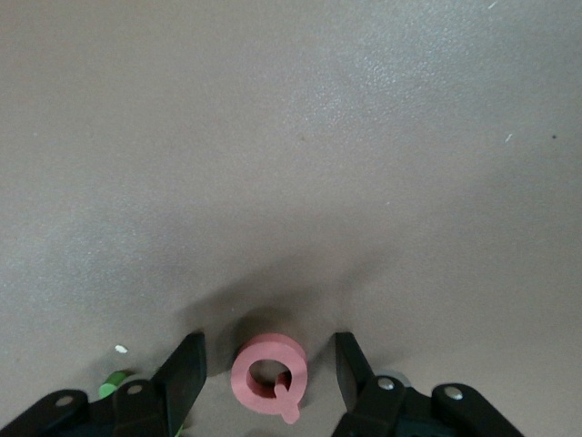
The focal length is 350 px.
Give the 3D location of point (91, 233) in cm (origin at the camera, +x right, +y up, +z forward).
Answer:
(-8.4, -0.6, 14.5)

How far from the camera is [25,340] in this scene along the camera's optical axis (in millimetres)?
152

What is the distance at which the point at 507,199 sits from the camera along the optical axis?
0.466ft

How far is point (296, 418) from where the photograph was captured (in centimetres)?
14.9

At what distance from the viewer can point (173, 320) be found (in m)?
0.150

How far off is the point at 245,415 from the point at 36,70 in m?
0.167

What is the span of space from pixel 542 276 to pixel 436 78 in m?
0.093

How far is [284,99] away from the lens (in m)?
0.138

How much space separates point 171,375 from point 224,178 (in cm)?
7.5

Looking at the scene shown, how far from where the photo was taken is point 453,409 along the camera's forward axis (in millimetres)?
96

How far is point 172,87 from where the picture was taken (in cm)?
13.8

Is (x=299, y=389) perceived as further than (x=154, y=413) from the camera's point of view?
Yes

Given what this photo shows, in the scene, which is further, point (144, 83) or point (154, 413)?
point (144, 83)

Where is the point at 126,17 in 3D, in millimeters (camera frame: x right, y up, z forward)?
(-64, 78, 135)

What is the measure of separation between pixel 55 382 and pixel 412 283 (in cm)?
16.2

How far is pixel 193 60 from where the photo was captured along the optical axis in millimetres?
136

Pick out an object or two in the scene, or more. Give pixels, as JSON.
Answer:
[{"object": "pink ring-shaped letter", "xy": [269, 375]}]

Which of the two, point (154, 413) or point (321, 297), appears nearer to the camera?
point (154, 413)
